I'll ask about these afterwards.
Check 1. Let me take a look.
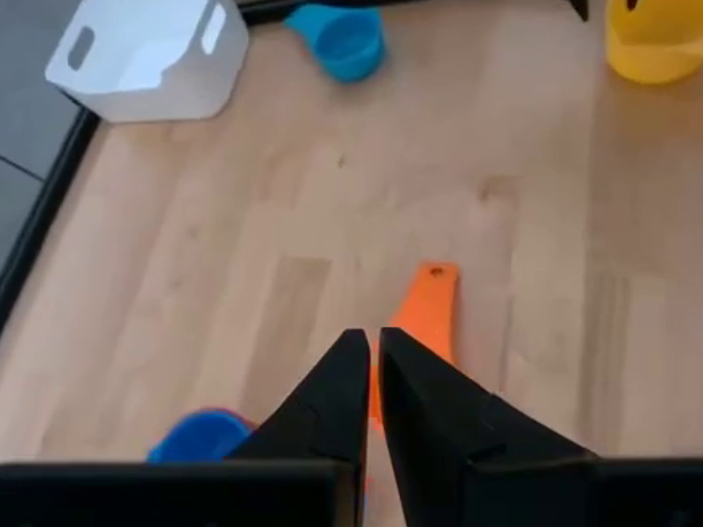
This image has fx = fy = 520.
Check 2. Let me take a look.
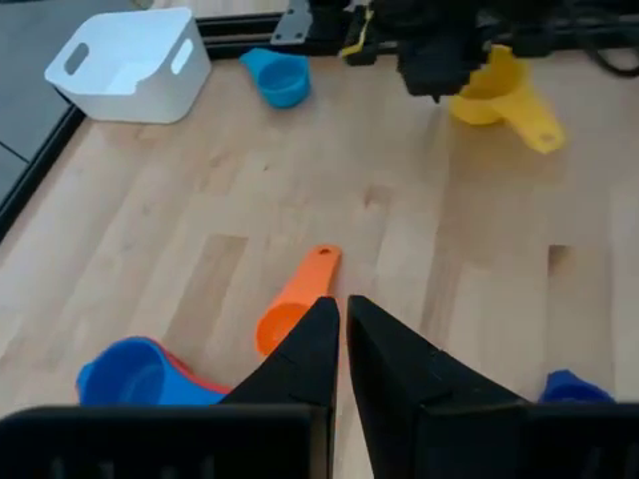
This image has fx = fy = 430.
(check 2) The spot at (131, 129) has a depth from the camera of 60 cm.
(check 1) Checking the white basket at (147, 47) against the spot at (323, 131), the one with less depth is the spot at (323, 131).
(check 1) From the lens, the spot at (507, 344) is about 35 cm away.
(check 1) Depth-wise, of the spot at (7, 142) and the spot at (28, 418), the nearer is the spot at (28, 418).
